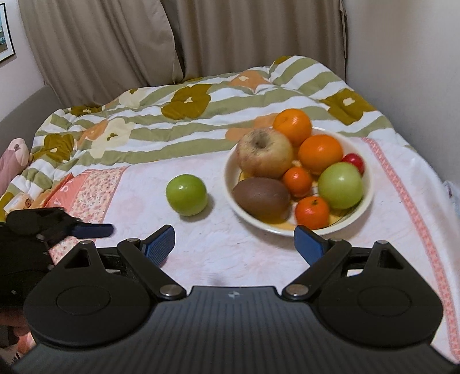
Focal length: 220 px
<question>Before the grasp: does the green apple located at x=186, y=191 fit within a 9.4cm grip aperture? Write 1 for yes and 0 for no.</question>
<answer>1</answer>
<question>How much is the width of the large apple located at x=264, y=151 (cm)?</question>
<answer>I'd estimate 7.1cm.</answer>
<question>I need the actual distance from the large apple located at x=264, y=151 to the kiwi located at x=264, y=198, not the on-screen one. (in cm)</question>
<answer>They're about 5.6cm apart.</answer>
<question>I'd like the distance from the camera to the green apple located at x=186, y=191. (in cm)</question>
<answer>The camera is 25.1cm from the green apple located at x=186, y=191.</answer>
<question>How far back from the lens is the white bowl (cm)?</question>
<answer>Around 29.0cm.</answer>
